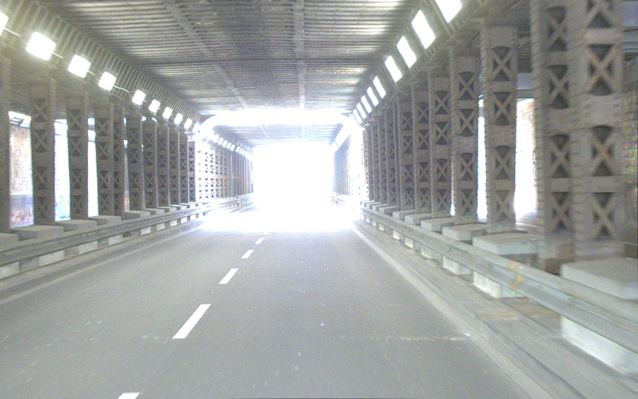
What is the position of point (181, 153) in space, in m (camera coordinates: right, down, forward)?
(-5.29, -1.62, 44.64)

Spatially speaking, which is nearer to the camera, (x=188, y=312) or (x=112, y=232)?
(x=188, y=312)

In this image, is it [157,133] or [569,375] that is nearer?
[569,375]

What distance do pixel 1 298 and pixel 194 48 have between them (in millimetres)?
12834

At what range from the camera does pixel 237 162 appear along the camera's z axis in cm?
7324

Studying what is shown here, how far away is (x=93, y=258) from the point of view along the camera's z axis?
2223 centimetres

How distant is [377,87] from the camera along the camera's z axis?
3625 centimetres

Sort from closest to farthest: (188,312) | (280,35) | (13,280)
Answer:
(188,312)
(13,280)
(280,35)

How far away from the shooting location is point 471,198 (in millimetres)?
18777

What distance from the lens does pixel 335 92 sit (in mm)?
40614

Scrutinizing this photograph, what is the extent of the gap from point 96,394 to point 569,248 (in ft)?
18.2

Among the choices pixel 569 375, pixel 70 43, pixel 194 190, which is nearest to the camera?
pixel 569 375

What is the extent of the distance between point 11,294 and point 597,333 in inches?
378

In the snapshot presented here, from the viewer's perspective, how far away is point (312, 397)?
26.8 ft

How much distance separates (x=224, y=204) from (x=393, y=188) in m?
20.1

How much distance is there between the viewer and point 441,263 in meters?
18.8

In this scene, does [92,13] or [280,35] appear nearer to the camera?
[92,13]

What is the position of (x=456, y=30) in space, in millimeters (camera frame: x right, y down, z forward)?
(2374, -2783, 19364)

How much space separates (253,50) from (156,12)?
22.8 feet

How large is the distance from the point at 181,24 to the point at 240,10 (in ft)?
6.28

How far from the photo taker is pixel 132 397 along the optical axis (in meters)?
8.21

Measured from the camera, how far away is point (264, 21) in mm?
22817

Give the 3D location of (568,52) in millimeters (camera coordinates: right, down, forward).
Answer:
(2655, -1500, 11999)
